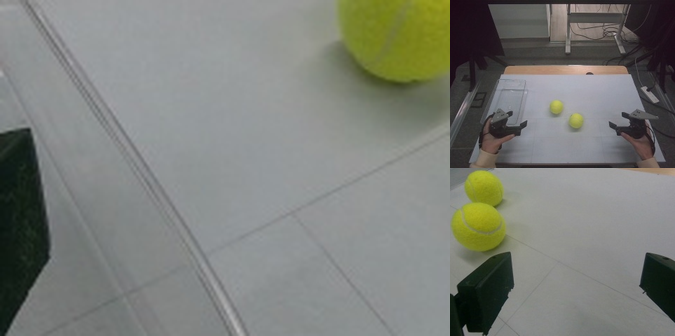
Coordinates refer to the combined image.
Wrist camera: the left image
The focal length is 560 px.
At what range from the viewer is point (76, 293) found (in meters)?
0.184

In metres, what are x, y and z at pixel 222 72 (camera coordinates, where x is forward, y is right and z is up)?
(0.260, -0.001, 0.043)

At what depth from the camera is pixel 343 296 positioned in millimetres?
189

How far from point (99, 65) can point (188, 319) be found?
5.19 inches

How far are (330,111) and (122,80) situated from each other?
0.093m

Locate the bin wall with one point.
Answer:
[132, 168]

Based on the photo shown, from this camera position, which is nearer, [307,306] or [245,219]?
[307,306]

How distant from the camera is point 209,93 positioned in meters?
0.251

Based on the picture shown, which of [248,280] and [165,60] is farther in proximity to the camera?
[165,60]

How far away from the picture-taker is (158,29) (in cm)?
27.9

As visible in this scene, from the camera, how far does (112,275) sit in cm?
18.9

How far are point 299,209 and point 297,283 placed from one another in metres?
0.032

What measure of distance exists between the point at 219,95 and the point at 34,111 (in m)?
0.078

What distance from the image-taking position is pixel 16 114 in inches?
9.34

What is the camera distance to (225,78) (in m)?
0.258

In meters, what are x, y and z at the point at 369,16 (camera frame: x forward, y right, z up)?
(0.231, 0.060, 0.062)

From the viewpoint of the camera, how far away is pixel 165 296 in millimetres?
185

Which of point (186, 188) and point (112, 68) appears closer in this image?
point (186, 188)
